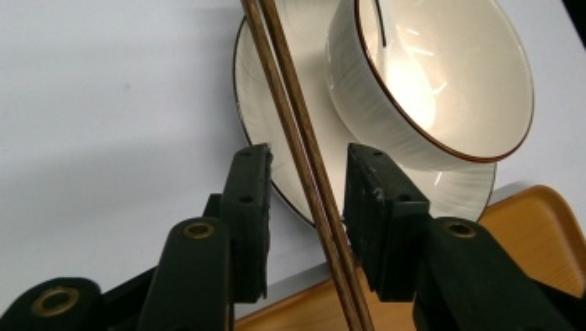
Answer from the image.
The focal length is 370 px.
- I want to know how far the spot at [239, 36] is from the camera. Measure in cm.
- 17.5 centimeters
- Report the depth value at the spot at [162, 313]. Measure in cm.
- 5.3 centimeters
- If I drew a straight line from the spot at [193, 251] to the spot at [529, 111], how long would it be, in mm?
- 188 millimeters
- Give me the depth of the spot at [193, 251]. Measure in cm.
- 6.7 centimeters
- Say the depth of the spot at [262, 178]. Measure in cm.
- 9.1 centimeters
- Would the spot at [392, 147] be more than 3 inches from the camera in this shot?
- yes
